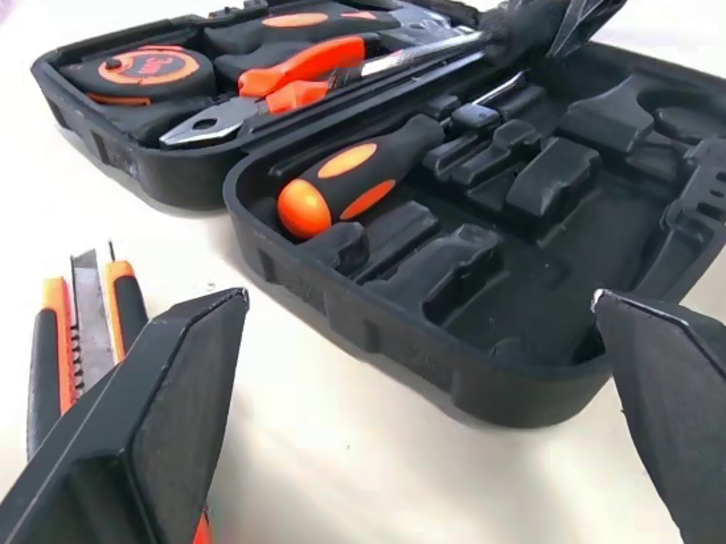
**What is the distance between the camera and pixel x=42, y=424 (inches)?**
around 5.3in

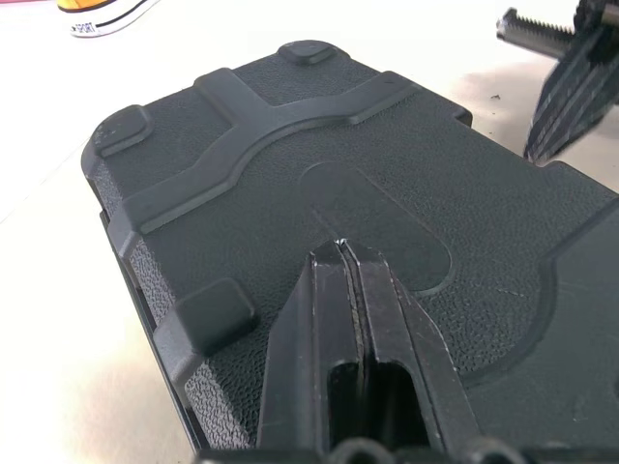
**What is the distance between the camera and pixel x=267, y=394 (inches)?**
around 2.3in

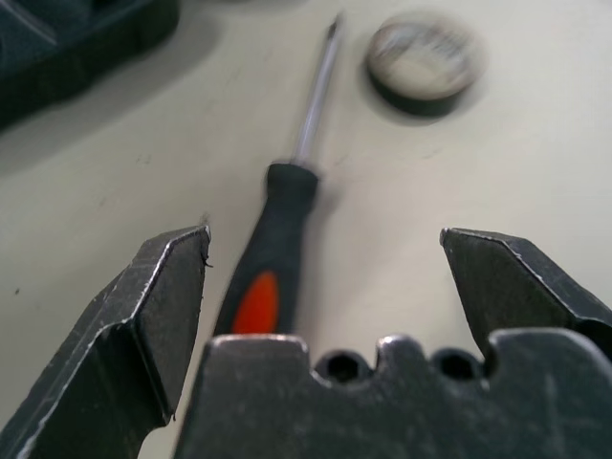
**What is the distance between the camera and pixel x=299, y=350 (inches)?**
around 2.3in

